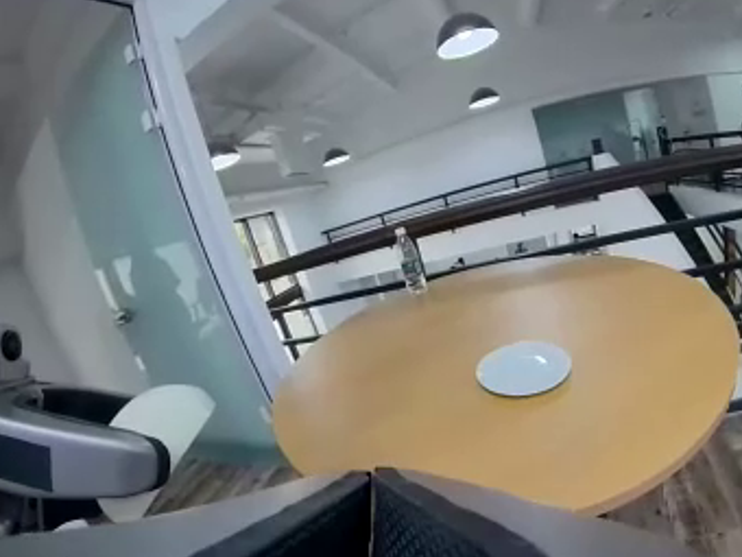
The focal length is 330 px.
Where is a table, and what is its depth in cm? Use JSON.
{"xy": [555, 433], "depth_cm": 36.9}
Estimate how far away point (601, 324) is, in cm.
55.8
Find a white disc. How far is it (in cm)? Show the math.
Location: (522, 372)
Edge pixels: (476, 370), (570, 370)
Apparent size = 570 - 476 = 94 px
True size ~ 15.3 cm
Distance from the camera = focal length * true size / apparent size = 330 * 15.3 / 94 = 53.7 cm
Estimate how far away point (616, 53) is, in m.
4.557
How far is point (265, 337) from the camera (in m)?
1.446
